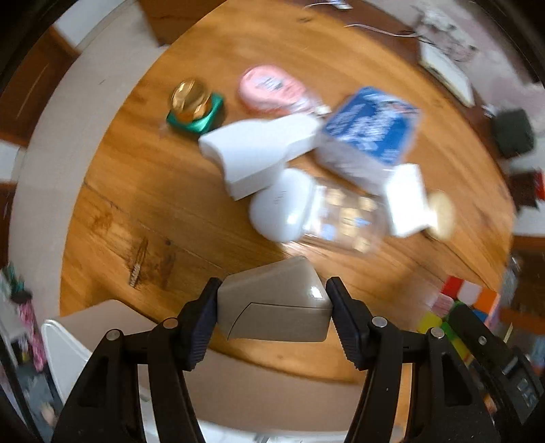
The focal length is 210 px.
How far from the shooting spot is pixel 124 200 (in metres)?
0.151

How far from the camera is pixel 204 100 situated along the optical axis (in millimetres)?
127

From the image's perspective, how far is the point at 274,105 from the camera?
14.5cm

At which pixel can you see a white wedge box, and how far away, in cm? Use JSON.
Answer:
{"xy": [259, 153], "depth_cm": 13.1}

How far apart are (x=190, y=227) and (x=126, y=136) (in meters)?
0.113

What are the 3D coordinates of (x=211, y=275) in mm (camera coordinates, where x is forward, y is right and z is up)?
(161, -50, -38)

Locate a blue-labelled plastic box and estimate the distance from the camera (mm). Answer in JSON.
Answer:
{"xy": [371, 133], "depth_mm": 116}

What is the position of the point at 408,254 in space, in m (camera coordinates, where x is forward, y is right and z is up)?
(0.178, 0.136, -0.027)

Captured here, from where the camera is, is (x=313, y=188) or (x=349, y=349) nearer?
(x=349, y=349)

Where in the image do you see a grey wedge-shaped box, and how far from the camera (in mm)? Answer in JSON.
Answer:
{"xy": [274, 307], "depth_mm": 98}

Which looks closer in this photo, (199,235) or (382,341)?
(382,341)

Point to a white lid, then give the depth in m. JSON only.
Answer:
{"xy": [304, 212], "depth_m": 0.140}

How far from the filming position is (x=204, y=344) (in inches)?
3.09

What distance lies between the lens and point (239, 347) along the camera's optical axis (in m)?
0.165

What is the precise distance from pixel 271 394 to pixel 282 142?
0.757ft

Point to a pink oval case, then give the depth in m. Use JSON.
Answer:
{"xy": [273, 89], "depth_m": 0.143}

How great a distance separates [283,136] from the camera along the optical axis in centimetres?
13.6

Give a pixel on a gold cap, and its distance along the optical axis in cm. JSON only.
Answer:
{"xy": [194, 109], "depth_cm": 12.4}

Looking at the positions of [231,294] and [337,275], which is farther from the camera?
[337,275]

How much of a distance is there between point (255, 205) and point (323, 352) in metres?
0.151

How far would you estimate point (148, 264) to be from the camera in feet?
0.511

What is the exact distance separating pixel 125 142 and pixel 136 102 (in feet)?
0.149

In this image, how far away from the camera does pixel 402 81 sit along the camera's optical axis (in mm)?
174
